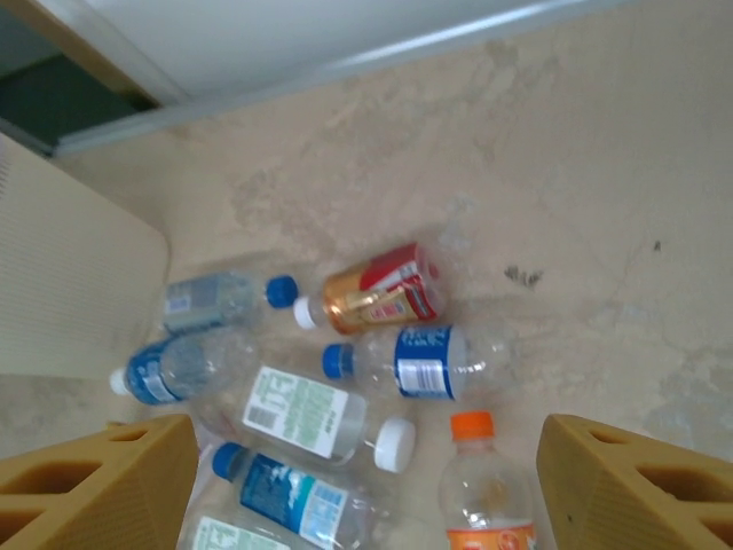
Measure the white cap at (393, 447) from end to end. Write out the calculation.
Actual size ≈ 3.9 cm
Edges: (386, 470), (403, 419)
Apparent size = sqrt((403 - 386)^2 + (470 - 419)^2) = 54 px
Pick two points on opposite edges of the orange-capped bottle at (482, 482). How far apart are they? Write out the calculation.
Actual size ≈ 6.1 cm
Edges: (439, 488), (525, 477)
Apparent size = sqrt((525 - 439)^2 + (488 - 477)^2) = 87 px
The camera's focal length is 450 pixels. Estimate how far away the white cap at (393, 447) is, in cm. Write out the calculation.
Depth = focal length * actual size / apparent size = 450 * 3.9 / 54 = 32.5 cm
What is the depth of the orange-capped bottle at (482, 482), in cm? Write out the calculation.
Depth = focal length * actual size / apparent size = 450 * 6.1 / 87 = 31.6 cm
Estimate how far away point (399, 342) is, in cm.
34.5
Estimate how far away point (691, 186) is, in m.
0.348
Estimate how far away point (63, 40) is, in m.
0.669
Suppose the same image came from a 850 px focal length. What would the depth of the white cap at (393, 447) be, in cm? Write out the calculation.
Depth = focal length * actual size / apparent size = 850 * 3.9 / 54 = 61.4 cm
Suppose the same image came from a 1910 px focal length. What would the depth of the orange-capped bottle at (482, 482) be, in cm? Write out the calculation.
Depth = focal length * actual size / apparent size = 1910 * 6.1 / 87 = 133.9 cm
